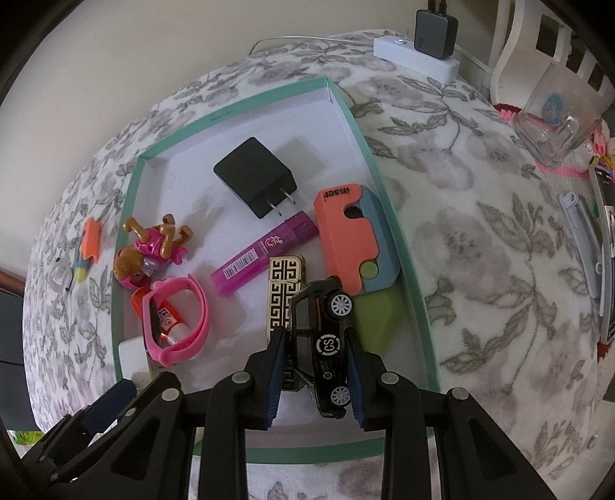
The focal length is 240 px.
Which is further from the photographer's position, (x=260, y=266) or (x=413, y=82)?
(x=413, y=82)

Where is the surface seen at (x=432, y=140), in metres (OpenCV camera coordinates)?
(0.107, -0.116, 0.168)

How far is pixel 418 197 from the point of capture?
15.7cm

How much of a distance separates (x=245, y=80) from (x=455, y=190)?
31.2cm

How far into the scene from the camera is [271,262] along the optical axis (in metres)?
0.14

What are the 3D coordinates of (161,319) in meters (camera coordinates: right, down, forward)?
(-0.109, 0.035, 0.145)

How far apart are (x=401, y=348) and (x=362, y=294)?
42 millimetres

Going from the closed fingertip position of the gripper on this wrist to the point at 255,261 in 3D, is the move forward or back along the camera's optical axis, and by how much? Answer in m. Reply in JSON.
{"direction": "forward", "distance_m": 0.022}

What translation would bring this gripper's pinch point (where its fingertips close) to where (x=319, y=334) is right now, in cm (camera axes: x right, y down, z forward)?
(0.3, -0.9, -2.7)

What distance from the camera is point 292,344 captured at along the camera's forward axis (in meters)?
0.11

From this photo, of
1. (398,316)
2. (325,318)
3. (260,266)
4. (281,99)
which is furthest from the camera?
(281,99)

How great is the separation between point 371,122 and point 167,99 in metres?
0.40

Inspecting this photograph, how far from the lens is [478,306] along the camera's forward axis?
12.9 cm

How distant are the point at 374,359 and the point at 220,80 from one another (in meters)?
0.42

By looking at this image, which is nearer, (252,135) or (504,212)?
(504,212)

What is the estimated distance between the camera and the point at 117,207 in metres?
0.23

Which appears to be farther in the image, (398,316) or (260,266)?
(260,266)

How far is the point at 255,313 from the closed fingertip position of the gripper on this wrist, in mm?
47

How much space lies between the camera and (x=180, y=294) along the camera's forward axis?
6.72 inches

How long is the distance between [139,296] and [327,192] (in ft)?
0.54

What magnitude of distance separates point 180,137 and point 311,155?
15.8cm

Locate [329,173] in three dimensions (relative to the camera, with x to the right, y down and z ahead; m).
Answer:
(0.014, -0.076, 0.173)

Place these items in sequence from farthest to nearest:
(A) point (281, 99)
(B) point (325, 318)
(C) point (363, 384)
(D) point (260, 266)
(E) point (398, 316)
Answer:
(A) point (281, 99) > (D) point (260, 266) > (E) point (398, 316) > (B) point (325, 318) > (C) point (363, 384)

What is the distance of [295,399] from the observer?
135 millimetres

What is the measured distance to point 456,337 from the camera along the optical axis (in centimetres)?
12.8

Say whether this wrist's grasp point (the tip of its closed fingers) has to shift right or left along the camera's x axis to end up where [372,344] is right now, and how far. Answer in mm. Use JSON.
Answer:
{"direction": "right", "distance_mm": 32}

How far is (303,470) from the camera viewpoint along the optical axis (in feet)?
0.40
